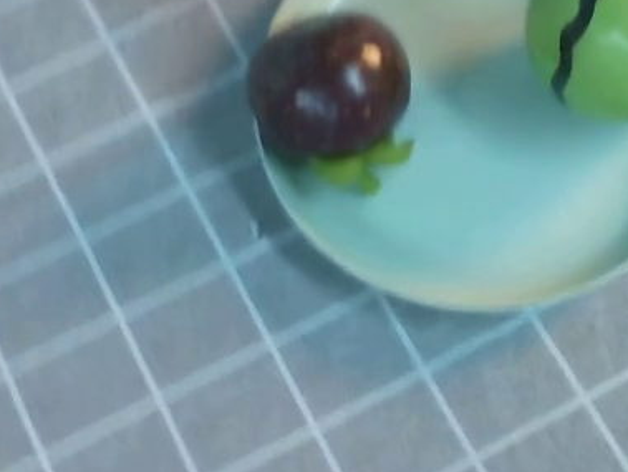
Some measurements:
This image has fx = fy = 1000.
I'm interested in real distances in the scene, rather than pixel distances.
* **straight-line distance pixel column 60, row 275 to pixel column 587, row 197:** 9.3 inches
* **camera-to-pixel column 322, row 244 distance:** 16.7 inches
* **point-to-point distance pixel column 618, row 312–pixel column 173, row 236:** 7.8 inches
